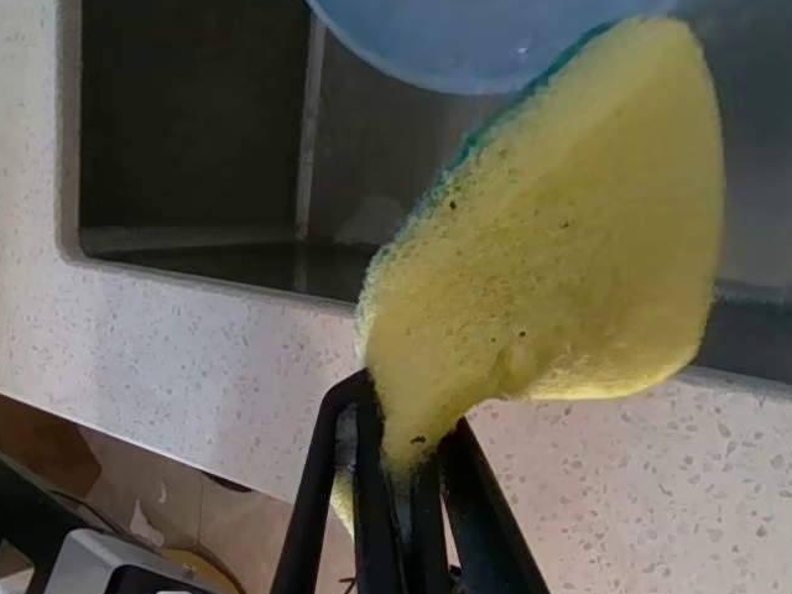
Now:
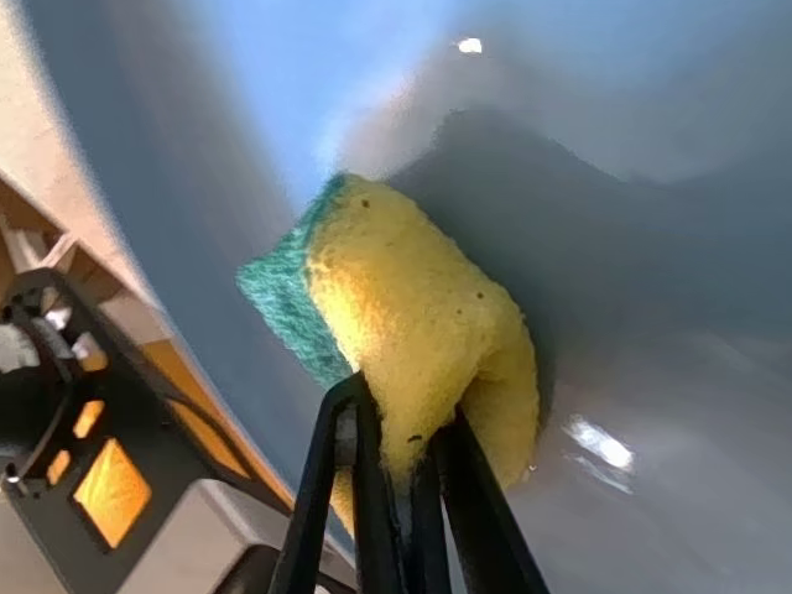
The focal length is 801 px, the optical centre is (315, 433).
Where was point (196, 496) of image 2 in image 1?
[68, 546]
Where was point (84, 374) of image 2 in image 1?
out of view
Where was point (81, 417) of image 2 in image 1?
out of view
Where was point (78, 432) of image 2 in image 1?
out of view
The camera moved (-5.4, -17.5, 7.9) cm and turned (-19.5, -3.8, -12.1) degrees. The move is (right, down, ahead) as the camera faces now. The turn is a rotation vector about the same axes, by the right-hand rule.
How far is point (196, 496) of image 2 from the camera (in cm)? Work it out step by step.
Match in image 1: (68, 546)
Lens distortion: small
Corrected for the turn = (68, 546) rotated by (19.5, 3.8, 12.1) degrees = (132, 223)
Disparity in y = 223 - 496 = -273 px
Pixels from centre = 223 - 433 = -210 px
Depth = (focal length * move down - pixels from centre * move ahead) / disparity = (801 * (-17.5) - (-210) * 7.9) / (-273) = (-14017.5 - (-1659)) / (-273) = -12358.5 / (-273) = 45.3 cm
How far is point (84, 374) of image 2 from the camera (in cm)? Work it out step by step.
Match in image 1: out of view, so can't triangulate
Estimated depth ≈ 51.6 cm
